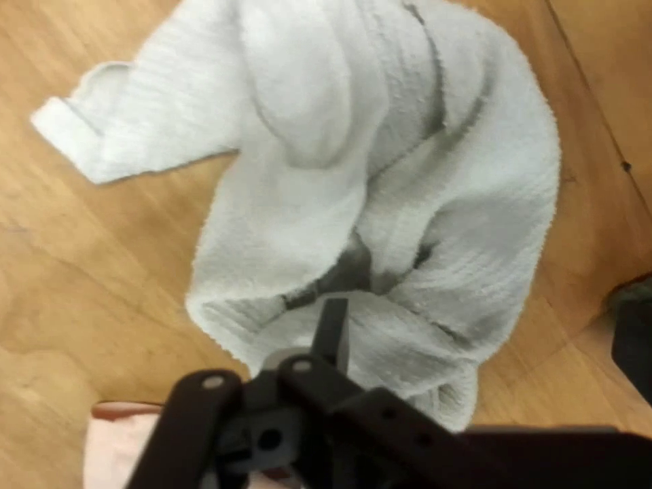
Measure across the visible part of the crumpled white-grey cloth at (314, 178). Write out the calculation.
Physical span ≈ 21.4 cm
Endpoints: (43, 105), (544, 241)
Apparent span = √((544 - 43)² + (241 - 105)²) = 519 px
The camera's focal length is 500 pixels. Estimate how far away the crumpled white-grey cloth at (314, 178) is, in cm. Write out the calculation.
Depth = focal length × physical span / apparent span = 500 × 21.4 / 519 = 20.6 cm
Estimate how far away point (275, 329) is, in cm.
21.6
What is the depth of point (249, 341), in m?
0.218
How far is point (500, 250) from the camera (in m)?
0.206
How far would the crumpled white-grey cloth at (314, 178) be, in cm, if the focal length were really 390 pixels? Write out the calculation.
Depth = focal length × physical span / apparent span = 390 × 21.4 / 519 = 16.1 cm
